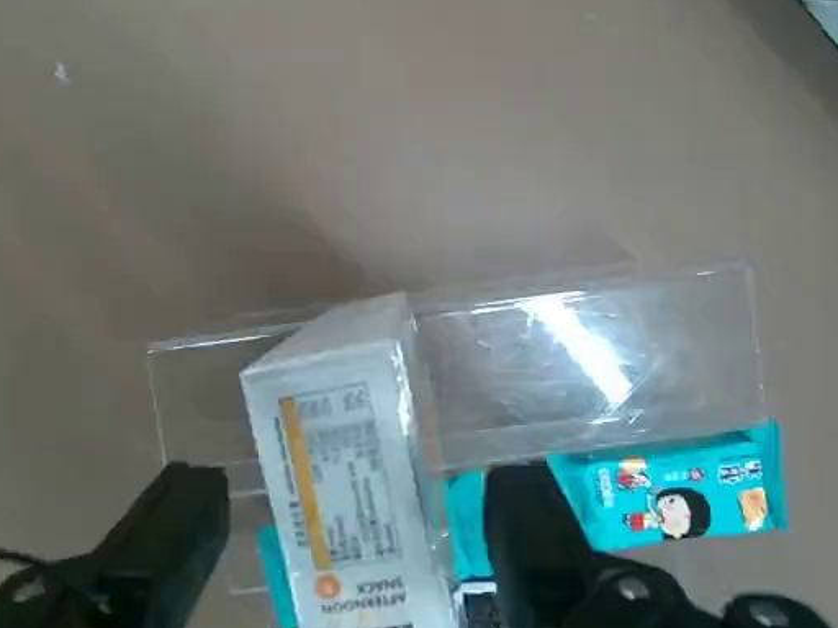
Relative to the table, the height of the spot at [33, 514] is 0 in.
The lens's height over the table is 17 in.
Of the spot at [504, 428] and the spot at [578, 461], the spot at [504, 428] is higher.
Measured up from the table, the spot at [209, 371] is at 6 in.
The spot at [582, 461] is 5 in above the table.
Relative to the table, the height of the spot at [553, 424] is 6 in.
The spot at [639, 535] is 5 in above the table.
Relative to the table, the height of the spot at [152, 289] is 0 in.
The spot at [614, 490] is 5 in above the table.
